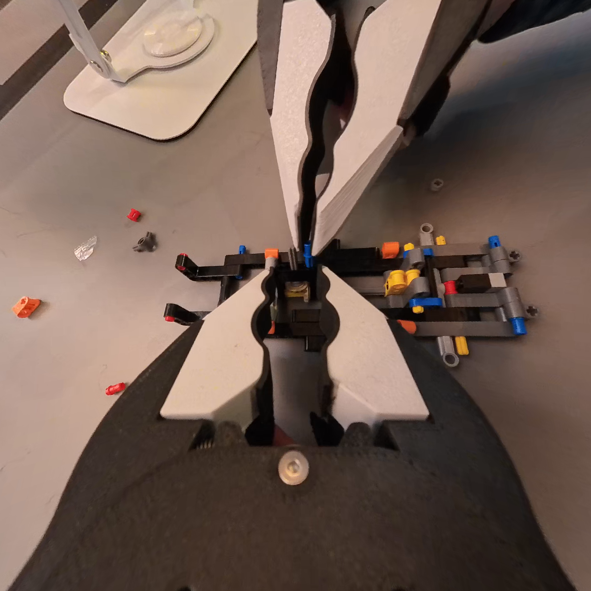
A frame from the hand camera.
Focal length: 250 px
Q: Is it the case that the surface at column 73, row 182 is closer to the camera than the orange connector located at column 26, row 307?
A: no
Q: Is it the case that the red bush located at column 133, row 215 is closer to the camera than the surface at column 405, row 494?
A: no
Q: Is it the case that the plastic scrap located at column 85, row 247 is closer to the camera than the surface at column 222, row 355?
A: no
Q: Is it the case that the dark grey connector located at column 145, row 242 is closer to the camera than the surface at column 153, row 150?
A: yes
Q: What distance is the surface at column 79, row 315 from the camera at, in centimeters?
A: about 18.1 centimeters
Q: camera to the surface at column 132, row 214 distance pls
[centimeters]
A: about 19.4 centimeters
